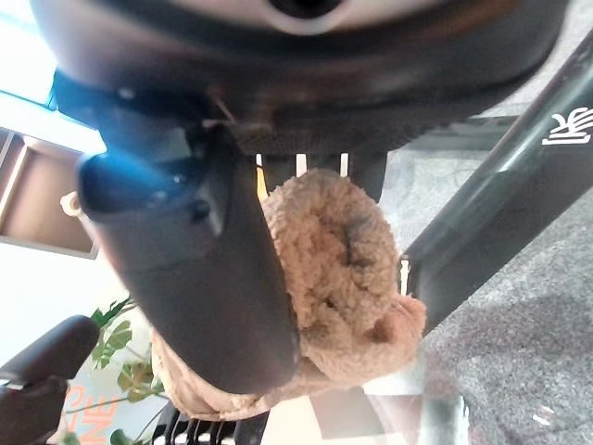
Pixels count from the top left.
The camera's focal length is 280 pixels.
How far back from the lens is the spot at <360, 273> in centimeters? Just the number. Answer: 7.4
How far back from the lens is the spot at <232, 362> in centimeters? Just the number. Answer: 7.8
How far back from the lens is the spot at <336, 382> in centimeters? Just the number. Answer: 8.7
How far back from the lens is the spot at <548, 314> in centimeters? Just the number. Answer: 46.6
